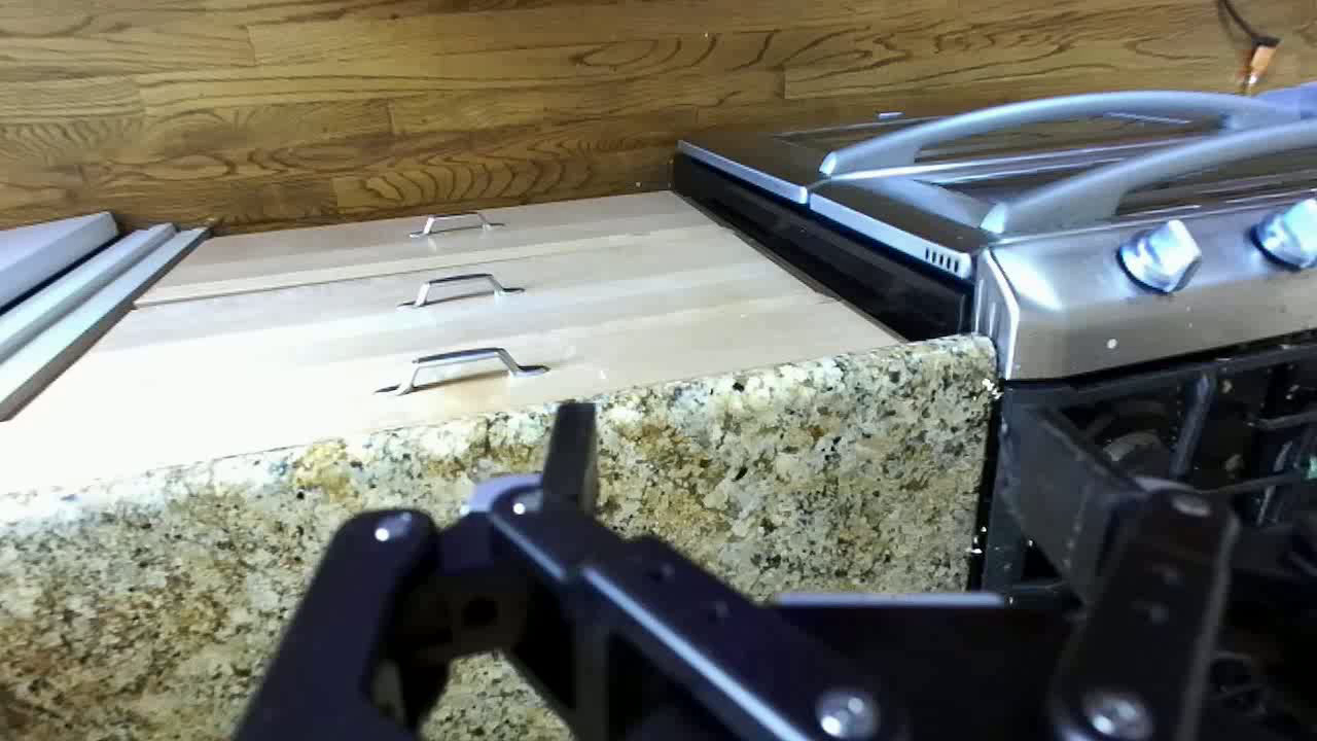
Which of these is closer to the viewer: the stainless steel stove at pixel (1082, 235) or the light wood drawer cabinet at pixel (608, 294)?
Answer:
stainless steel stove
